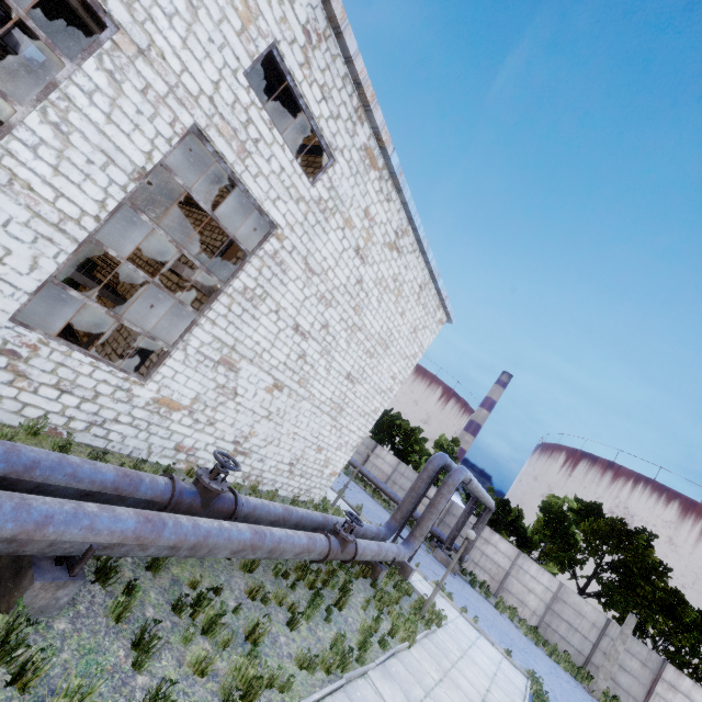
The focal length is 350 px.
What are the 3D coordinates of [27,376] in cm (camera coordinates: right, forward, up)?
(-627, 681, -50)

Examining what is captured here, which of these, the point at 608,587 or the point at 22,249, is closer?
the point at 22,249

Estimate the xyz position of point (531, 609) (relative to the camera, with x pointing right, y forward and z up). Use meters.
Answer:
(12.55, 24.41, -17.96)

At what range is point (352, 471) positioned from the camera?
33.9 meters

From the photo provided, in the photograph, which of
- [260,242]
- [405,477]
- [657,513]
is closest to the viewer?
[260,242]

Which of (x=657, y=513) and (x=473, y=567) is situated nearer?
(x=473, y=567)

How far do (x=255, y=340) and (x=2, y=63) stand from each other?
62.4 feet

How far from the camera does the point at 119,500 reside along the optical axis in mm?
5379

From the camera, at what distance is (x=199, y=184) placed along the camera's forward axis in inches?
607

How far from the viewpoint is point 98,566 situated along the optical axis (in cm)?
535

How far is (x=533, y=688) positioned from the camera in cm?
1273

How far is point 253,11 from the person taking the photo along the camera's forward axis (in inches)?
276

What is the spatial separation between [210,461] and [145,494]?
5316mm

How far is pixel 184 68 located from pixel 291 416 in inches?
384

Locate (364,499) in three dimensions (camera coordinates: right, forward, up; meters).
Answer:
(1.00, 25.72, -10.89)

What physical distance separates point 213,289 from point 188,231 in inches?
203

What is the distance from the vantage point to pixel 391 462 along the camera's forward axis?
110 feet

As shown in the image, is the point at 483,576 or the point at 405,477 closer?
the point at 483,576

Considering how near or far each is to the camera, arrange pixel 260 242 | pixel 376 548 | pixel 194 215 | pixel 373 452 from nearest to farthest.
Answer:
pixel 260 242 < pixel 376 548 < pixel 194 215 < pixel 373 452

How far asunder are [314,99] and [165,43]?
340cm

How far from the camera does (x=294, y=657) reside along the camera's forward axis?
6336 millimetres

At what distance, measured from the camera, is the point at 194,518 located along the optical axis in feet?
18.6

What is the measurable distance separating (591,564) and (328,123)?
91.8 metres
